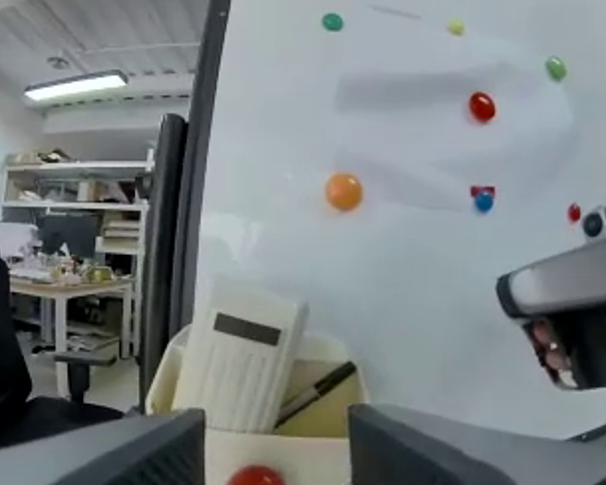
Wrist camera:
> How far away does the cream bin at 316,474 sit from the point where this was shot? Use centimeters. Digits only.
13.3
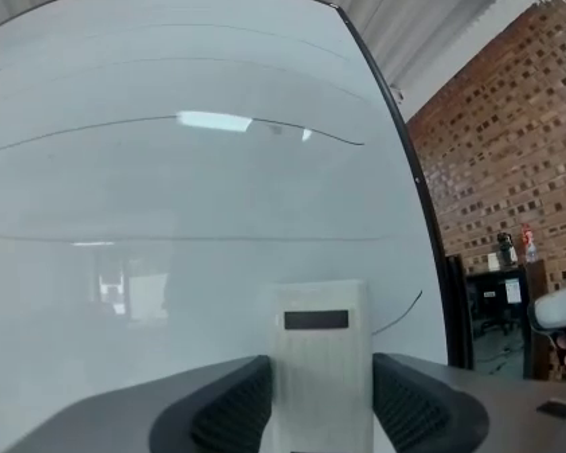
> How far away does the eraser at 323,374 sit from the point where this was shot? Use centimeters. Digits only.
7.7
